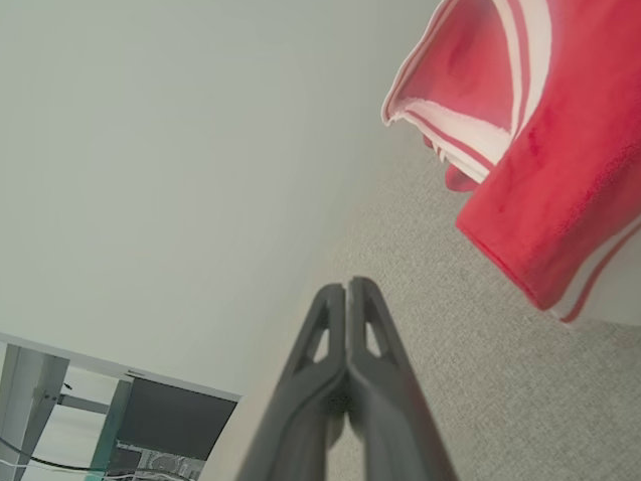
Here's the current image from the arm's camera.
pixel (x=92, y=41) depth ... 0.720 m.
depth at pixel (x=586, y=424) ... 0.167 m.
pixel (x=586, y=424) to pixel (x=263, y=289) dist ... 0.820 m.
